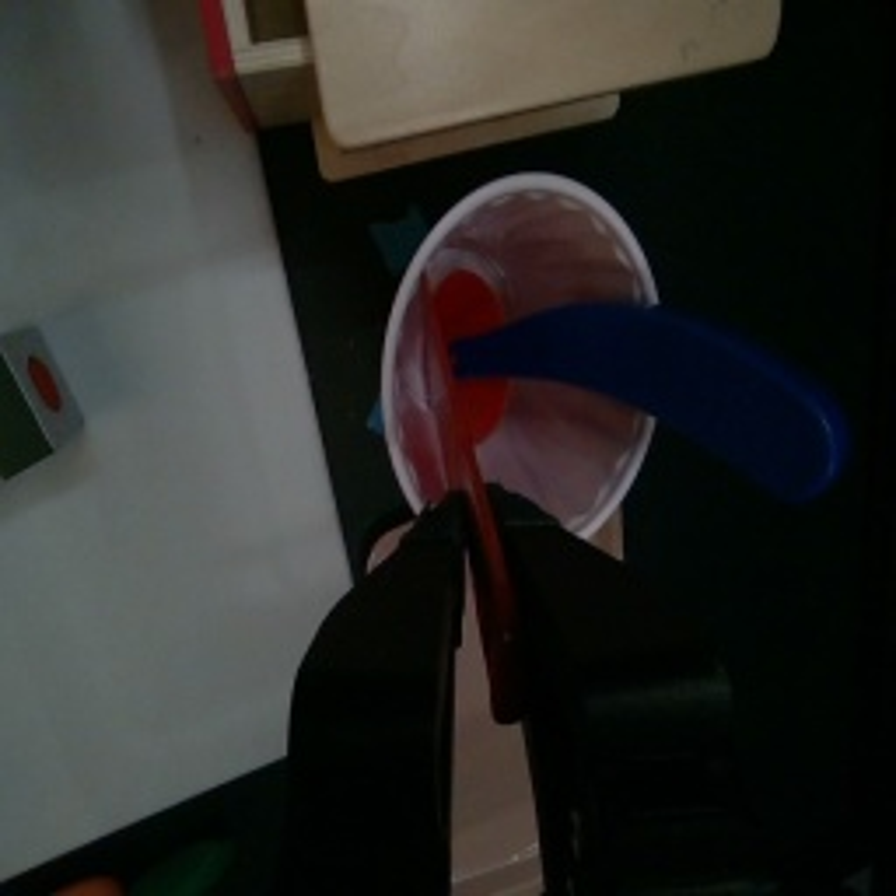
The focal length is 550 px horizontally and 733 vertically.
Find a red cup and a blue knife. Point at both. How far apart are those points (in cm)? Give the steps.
Red cup: pixel (526, 299), depth ≈ 25.7 cm
Blue knife: pixel (684, 397), depth ≈ 18.2 cm
Offset across the image ≈ 5.8 cm
Depth offset = 25.7 - 18.2 = 7.5 cm
Total distance = sqrt(offset across the image^2 + depth offset^2) = sqrt(5.8^2 + 7.5^2) = 9.5 cm
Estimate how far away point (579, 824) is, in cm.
7.9
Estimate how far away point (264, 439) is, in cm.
28.3
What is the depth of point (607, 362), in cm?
20.1
